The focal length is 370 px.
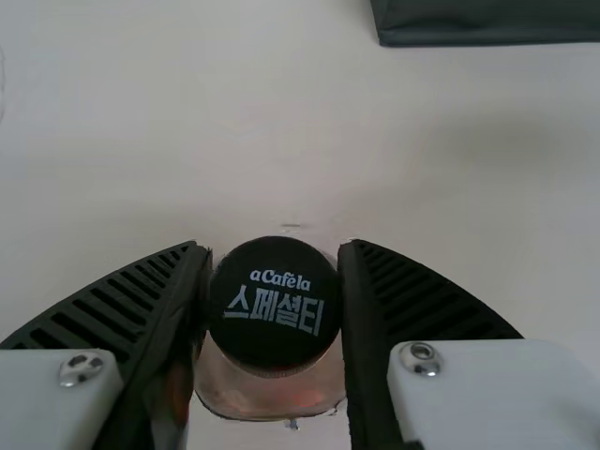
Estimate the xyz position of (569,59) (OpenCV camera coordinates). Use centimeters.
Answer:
(29.1, -17.3, 39.1)

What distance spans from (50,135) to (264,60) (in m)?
0.20

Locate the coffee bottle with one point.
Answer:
(271, 391)

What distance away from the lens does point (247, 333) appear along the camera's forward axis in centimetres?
10.1

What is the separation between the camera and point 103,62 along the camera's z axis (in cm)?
34.0

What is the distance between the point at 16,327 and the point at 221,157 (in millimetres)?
187

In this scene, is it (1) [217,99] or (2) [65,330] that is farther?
(1) [217,99]

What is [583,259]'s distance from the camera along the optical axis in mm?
294

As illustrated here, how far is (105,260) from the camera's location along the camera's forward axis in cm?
26.5

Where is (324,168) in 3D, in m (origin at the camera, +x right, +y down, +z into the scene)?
(0.021, -0.043, 0.311)

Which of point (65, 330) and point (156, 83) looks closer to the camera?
point (65, 330)

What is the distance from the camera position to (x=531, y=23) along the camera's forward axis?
1.283 ft

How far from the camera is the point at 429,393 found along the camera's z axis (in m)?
0.06

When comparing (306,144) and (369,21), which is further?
(369,21)

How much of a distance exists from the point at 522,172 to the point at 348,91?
17.5 centimetres

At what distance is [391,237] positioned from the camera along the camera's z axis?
0.29 meters

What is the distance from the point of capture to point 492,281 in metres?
0.28

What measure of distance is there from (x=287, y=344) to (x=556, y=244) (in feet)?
0.96
